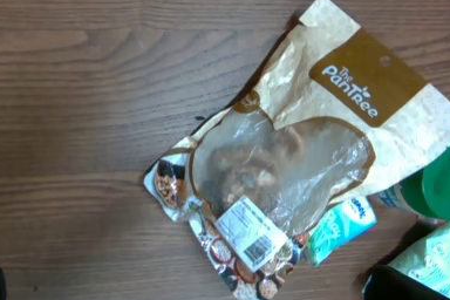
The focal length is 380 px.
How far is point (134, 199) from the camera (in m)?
0.334
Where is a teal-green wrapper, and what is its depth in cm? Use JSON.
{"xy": [447, 261], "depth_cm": 34.5}
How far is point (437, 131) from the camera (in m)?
0.284
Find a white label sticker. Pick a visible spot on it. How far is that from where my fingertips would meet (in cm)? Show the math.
Where the fingertips would meet: pixel (178, 282), depth ~ 9.5 cm
White label sticker: pixel (249, 230), depth ~ 29.3 cm
Ahead = object depth - fingertip depth = 29.3 - 9.5 = 19.8 cm
Right of the fingertips ~ 5.2 cm
Down from the fingertips ~ 3.0 cm
Straight-line distance = sqrt(ahead**2 + right**2 + down**2) = sqrt(19.8**2 + 5.2**2 + 3.0**2) = 20.7 cm
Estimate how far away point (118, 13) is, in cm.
32.9
